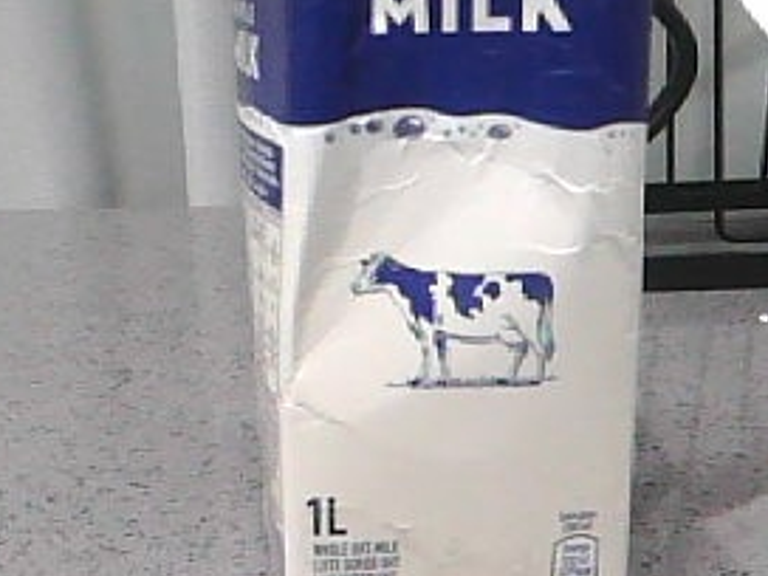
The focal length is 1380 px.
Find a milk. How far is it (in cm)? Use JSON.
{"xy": [441, 12], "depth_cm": 24.6}
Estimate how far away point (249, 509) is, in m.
0.369
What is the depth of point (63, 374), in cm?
47.6
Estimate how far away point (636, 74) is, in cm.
25.2
